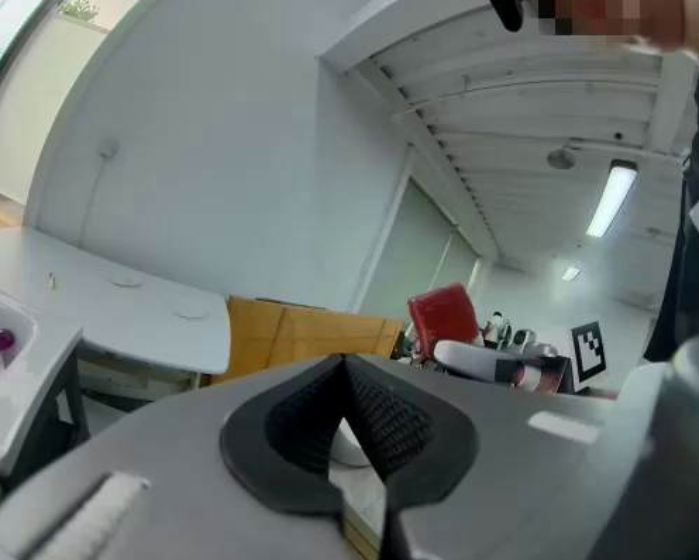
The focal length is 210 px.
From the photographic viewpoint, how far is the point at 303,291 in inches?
59.02

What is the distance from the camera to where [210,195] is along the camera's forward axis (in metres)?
0.92

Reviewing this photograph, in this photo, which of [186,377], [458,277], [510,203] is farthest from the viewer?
[458,277]

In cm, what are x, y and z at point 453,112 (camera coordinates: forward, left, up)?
(141.9, -92.5, 142.7)

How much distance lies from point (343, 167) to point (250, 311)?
45.63 inches

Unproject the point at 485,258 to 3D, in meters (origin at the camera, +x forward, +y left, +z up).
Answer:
(4.416, -3.110, 0.428)

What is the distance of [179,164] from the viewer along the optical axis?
0.77 metres

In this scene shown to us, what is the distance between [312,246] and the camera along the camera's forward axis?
143.5cm

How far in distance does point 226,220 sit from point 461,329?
1.19 meters

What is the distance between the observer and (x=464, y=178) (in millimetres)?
2339

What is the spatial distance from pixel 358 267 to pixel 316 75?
1478 millimetres

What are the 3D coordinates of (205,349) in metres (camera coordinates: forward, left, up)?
(0.552, 0.427, -0.216)

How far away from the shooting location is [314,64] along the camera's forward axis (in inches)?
38.35

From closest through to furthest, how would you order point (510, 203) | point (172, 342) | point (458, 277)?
point (172, 342) < point (510, 203) < point (458, 277)

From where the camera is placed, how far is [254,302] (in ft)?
3.95

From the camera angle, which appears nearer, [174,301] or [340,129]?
[174,301]

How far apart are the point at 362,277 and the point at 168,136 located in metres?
1.66

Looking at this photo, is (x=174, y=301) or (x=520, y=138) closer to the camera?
(x=174, y=301)

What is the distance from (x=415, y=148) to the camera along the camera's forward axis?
180.7 centimetres

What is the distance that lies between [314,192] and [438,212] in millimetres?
2103

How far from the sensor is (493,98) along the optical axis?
3.571ft

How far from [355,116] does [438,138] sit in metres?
1.05

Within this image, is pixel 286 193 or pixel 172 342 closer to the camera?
pixel 172 342
